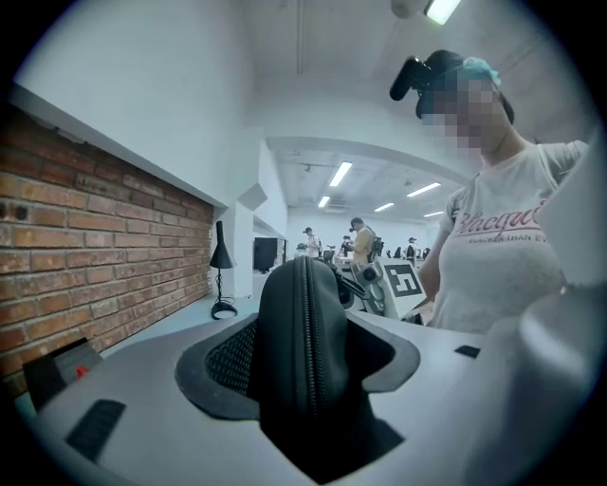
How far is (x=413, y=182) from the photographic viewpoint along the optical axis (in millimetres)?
3221

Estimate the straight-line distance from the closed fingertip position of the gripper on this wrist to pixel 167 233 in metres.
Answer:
0.862

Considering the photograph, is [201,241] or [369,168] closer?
[201,241]

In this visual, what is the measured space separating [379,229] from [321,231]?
1994 mm

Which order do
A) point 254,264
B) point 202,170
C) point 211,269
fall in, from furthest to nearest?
point 254,264 → point 211,269 → point 202,170

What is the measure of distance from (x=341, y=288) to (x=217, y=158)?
44.49 inches

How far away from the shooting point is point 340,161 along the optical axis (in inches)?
119.06

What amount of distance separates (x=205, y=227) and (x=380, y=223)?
4.972 m

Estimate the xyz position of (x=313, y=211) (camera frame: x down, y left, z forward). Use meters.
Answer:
(-1.058, -0.427, 4.722)

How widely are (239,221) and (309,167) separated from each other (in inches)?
110.79

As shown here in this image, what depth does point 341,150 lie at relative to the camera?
4.538 ft

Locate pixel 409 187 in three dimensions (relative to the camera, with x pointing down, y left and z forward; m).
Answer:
(-1.607, -3.153, 3.434)

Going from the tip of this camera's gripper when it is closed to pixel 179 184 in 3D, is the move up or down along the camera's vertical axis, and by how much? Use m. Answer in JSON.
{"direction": "up", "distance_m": 0.355}

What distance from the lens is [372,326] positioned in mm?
76

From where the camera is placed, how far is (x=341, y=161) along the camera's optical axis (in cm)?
298.5

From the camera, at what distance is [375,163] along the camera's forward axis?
285.9 cm

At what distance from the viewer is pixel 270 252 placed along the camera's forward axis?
2130 mm

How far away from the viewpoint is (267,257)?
83.06 inches

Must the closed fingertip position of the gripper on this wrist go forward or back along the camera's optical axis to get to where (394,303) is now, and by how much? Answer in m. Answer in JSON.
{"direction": "forward", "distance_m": 0.047}

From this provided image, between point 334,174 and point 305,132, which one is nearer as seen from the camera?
point 305,132

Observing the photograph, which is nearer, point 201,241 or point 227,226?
point 201,241

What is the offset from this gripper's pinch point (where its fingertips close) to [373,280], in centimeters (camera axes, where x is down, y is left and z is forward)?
(0.0, -9.4, 7.5)

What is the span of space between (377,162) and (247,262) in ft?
11.071

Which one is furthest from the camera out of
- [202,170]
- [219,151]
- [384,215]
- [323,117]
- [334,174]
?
[384,215]

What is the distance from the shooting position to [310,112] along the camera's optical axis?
1.213 metres

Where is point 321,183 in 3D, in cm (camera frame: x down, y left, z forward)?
(-175.5, -60.3, 405.2)

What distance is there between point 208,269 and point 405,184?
4.732 metres
